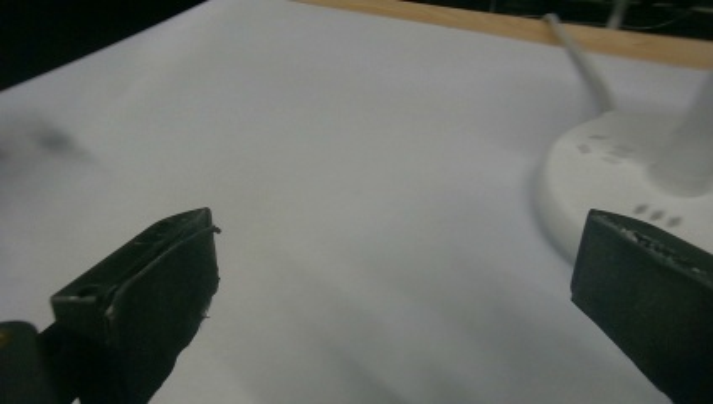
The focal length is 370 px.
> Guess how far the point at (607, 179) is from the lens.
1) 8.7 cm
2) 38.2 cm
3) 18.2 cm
3)
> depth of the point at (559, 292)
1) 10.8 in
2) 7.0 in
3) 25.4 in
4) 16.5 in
2)
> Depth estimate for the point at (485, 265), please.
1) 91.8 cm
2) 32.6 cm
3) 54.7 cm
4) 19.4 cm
4)
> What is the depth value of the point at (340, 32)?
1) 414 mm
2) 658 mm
1)
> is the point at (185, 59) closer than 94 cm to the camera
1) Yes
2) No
1)
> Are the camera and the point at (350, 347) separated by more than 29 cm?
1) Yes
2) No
2)
